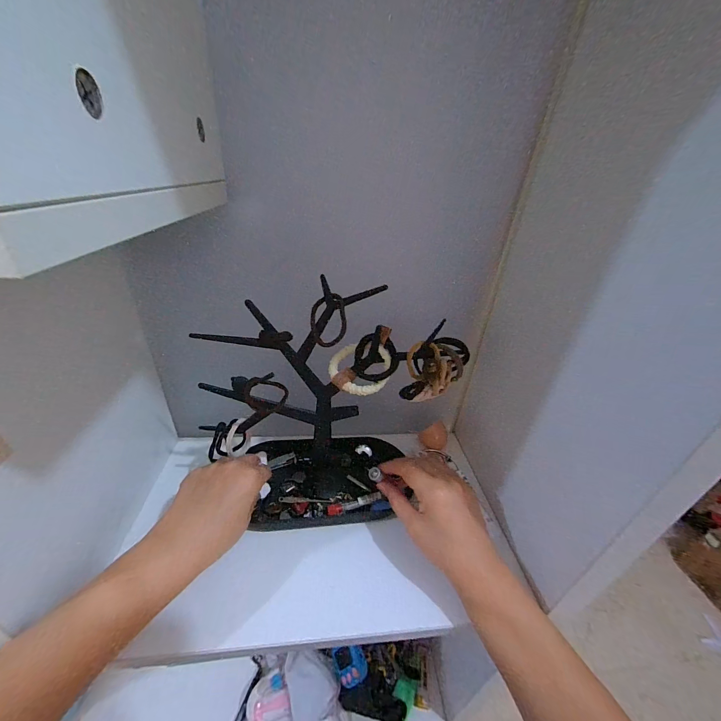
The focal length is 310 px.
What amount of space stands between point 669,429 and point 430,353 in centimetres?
17.3

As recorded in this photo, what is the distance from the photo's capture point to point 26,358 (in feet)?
0.718

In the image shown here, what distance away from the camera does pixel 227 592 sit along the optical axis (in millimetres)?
281

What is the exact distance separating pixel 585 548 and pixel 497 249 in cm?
31.0

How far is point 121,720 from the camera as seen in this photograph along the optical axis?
481mm

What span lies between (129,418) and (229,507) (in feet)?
0.529

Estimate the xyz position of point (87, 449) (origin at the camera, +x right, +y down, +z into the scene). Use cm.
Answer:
(-24.8, 8.1, 28.3)

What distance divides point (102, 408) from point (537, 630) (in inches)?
17.10

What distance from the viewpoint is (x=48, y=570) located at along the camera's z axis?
23.7 cm

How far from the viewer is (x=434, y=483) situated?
291mm

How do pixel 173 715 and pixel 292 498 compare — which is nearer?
pixel 292 498

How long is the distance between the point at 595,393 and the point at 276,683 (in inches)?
25.24

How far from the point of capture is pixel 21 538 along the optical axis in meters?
0.218

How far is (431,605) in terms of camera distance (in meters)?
0.294

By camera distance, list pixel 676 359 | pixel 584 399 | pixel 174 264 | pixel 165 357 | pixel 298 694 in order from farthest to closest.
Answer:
pixel 298 694 → pixel 165 357 → pixel 174 264 → pixel 584 399 → pixel 676 359

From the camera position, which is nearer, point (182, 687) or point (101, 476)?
point (101, 476)

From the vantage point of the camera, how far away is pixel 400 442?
1.475ft

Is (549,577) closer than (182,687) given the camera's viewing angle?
Yes

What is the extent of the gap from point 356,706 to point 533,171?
2.627ft

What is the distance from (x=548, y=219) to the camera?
318 mm

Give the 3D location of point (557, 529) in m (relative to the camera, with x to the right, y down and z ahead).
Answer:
(0.179, 0.154, 0.282)

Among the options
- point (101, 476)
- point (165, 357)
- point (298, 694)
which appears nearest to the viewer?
point (101, 476)

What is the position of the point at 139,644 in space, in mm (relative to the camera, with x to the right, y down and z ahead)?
(-169, 218, 238)
